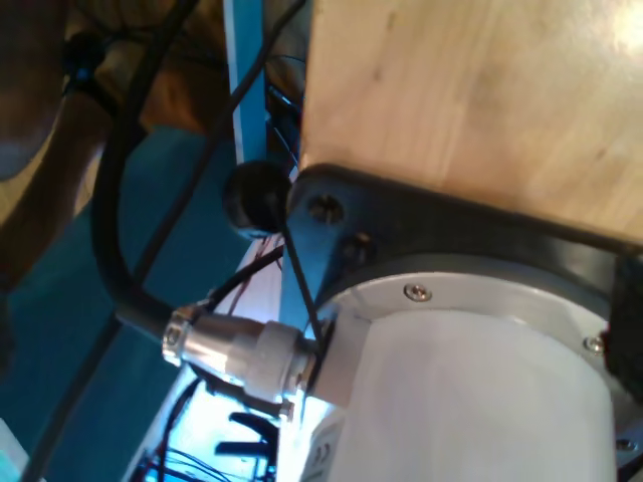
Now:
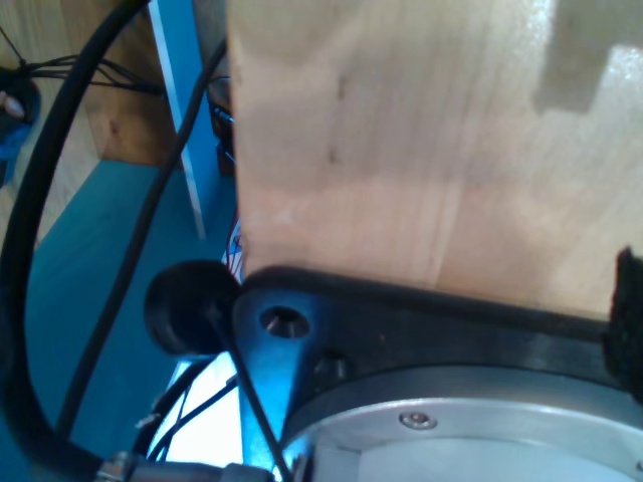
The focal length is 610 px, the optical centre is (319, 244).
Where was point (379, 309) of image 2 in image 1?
[397, 201]
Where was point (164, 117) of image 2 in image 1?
[220, 89]
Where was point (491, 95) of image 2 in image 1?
[491, 36]
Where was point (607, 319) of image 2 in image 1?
[565, 224]
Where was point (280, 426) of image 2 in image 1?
[315, 296]
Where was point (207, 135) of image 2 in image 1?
[259, 107]
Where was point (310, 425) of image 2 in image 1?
[337, 294]
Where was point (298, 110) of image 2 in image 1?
[357, 38]
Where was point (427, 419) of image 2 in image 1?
[424, 292]
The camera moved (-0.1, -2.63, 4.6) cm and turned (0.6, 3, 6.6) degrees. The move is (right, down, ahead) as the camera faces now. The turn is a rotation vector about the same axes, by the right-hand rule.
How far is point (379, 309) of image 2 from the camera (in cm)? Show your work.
In image 1: (397, 201)
Lens distortion: small
Without the rotation = (397, 201) rotated by (-0.6, -3, -6.6) degrees = (360, 201)
Disparity in y = 201 - 309 = -108 px
Pixels from centre = 201 - 244 = -43 px
Depth = (focal length · move down - pixels from centre · move ahead) / disparity = (610 · (-2.63) - (-43) · 4.6) / (-108) = (-1604.3 - (-197.8)) / (-108) = -1406.5 / (-108) = 13.0 cm
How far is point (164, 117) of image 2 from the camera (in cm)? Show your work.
In image 1: (220, 89)
Lens distortion: small
Without the rotation = (220, 89) rotated by (-0.6, -3, -6.6) degrees = (170, 108)
Disparity in y = 108 - 117 = -9 px, too small to triangulate
Estimated depth ≈ 114.3 cm
